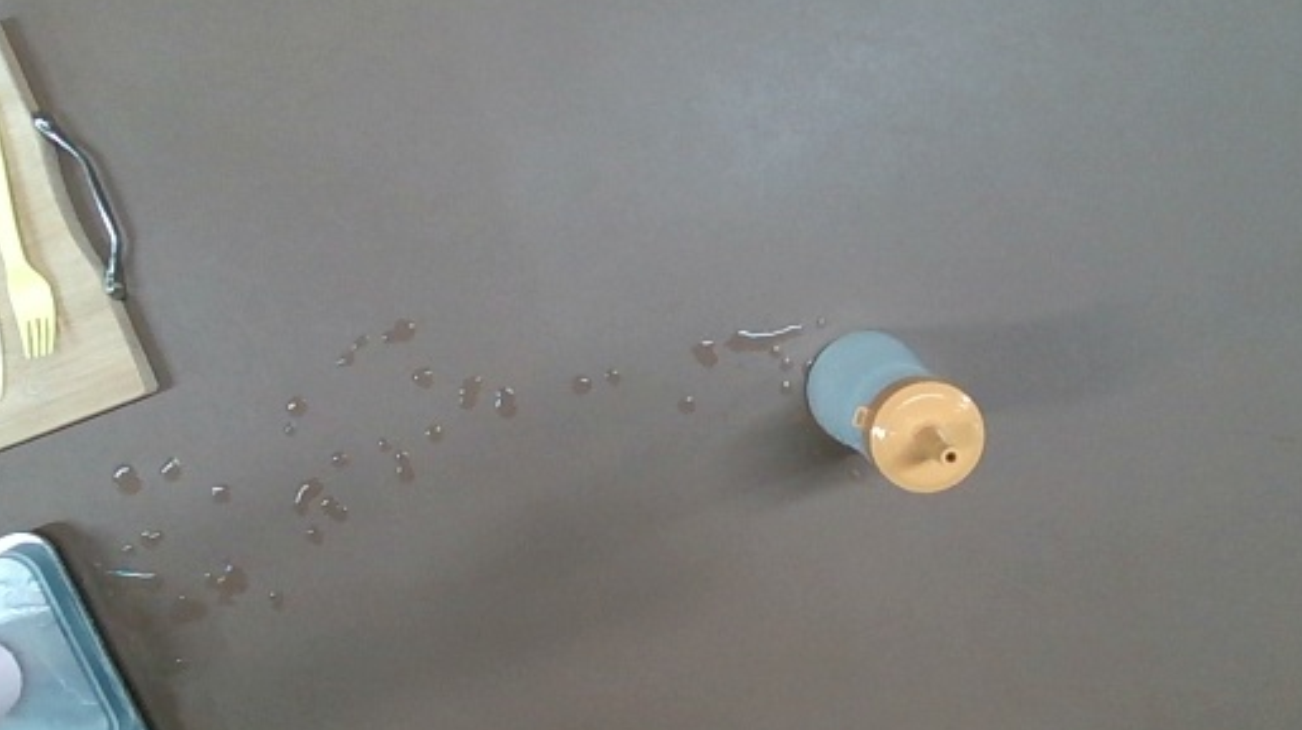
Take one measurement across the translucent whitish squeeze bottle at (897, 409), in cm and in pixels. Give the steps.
Actual span ≈ 5.2 cm
Opposite edges: (863, 452), (930, 369)
Apparent span = √((930 − 863)² + (452 − 369)²) = 107 px
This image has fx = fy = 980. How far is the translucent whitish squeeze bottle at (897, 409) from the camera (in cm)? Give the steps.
Distance from the camera = focal length × actual span ÷ apparent span = 980 × 5.2 ÷ 107 = 47.6 cm
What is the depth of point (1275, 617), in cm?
62.8
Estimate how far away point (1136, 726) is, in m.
0.643
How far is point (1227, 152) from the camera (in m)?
0.577
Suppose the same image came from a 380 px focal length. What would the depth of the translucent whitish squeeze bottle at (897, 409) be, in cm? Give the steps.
Distance from the camera = focal length × actual span ÷ apparent span = 380 × 5.2 ÷ 107 = 18.5 cm
